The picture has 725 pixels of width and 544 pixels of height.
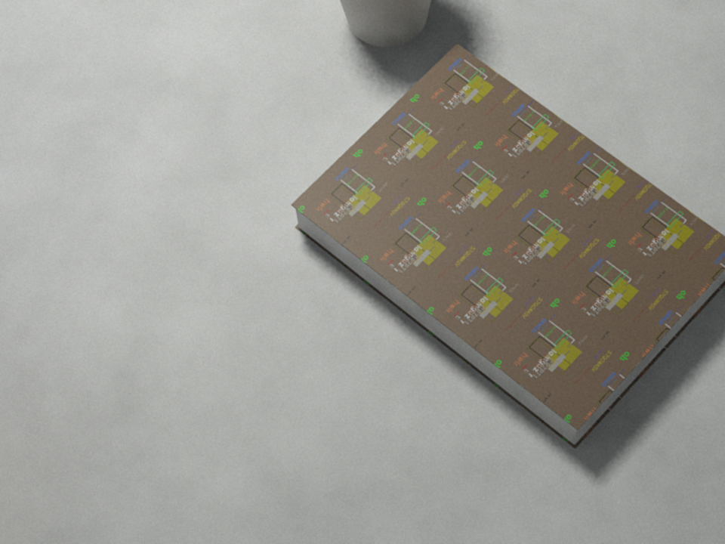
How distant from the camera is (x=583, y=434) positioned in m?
1.24

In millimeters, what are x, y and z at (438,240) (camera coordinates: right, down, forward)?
(49, -20, 1278)

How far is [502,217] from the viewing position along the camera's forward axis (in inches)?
50.53

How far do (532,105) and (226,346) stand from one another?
260 millimetres

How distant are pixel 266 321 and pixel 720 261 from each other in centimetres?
29.7

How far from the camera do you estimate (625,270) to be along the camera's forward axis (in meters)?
1.26

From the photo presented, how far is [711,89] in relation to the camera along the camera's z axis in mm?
1357

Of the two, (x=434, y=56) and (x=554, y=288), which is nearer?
(x=554, y=288)

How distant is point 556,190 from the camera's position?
50.82 inches

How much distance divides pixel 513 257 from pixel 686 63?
0.689 ft

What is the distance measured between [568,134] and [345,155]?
0.15 m

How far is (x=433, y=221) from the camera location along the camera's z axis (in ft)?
4.22

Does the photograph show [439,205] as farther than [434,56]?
No

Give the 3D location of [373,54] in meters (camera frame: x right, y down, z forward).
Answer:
(0.008, -0.153, 1.385)

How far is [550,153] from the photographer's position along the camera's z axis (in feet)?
4.28

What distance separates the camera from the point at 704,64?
4.483 feet

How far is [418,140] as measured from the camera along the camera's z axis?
4.310 feet

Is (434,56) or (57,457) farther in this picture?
(434,56)

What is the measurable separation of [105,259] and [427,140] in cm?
23.0

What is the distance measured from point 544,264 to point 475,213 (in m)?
0.06

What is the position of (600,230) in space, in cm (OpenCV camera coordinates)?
(15.4, -2.7, 127.5)
